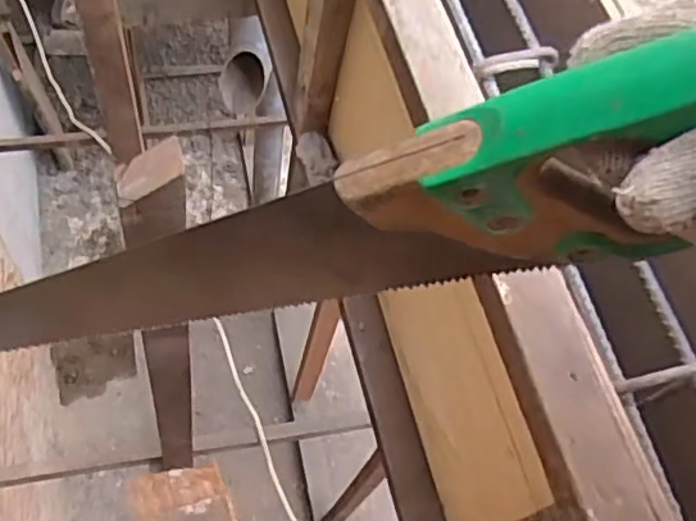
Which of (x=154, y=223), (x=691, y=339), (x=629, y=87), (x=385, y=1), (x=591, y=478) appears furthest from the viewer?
(x=154, y=223)

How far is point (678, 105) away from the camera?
25.4 centimetres

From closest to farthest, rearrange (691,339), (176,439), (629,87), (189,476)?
(629,87), (189,476), (691,339), (176,439)

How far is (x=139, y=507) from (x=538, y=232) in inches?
10.27

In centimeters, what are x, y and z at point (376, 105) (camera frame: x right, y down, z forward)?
(3.5, -20.6, 98.3)

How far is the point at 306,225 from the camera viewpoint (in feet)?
1.09

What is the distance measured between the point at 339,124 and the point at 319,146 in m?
0.04

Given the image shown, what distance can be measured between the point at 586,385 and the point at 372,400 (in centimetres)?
38.4

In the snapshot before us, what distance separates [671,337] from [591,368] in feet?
0.35

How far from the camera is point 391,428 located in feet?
2.76

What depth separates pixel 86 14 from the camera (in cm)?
122.5

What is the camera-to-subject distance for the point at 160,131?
2383mm

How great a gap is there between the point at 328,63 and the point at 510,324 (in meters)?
0.51

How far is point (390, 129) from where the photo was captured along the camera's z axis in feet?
3.34

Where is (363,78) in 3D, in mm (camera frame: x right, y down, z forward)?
(17, -234, 952)

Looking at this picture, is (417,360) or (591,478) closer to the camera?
(591,478)

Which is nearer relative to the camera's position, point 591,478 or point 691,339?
point 591,478

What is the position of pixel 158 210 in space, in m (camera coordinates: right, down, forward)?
(-0.210, -0.055, 0.790)

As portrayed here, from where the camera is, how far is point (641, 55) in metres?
0.26

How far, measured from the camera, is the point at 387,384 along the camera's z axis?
850 mm

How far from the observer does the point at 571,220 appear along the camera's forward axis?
1.067ft

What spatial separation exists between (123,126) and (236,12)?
31.3 cm

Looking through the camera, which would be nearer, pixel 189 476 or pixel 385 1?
pixel 189 476
